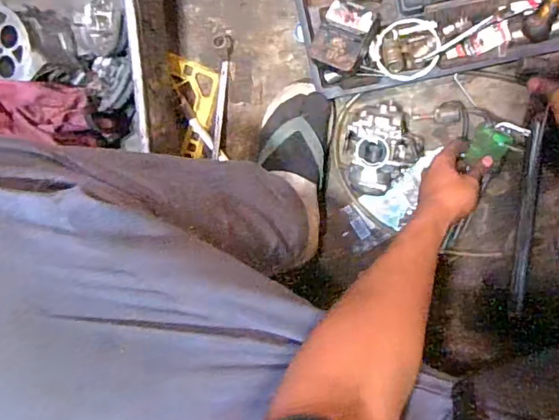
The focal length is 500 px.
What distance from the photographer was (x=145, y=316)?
373 mm

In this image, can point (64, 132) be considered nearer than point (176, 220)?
No

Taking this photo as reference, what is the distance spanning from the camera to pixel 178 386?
38.8cm

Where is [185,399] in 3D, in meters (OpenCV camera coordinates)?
(-0.060, 0.130, 0.390)

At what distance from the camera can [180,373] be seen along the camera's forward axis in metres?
0.388

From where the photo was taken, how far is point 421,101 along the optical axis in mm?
672

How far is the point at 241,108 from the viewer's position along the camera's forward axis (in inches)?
29.37

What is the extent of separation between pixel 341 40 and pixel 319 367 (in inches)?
16.71

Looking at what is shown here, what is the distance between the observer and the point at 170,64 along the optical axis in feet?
2.489

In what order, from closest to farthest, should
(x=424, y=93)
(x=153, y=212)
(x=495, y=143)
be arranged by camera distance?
(x=153, y=212), (x=495, y=143), (x=424, y=93)

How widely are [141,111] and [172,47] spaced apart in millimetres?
166

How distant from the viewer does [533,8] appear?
21.97 inches

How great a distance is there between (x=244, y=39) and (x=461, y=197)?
398 mm

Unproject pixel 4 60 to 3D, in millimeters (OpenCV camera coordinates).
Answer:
(-348, -200, 714)

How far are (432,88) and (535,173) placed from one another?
18.7 cm

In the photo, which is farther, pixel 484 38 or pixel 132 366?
pixel 484 38

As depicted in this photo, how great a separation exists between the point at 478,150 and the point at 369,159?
14.3cm

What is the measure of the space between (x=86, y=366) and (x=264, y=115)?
1.486 feet

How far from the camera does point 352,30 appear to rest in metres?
0.618

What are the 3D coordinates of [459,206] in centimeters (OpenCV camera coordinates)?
(20.1, -0.4, 53.0)

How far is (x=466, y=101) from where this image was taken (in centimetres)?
65.0

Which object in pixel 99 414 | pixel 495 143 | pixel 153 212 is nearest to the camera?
pixel 99 414

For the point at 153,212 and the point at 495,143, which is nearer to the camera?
the point at 153,212
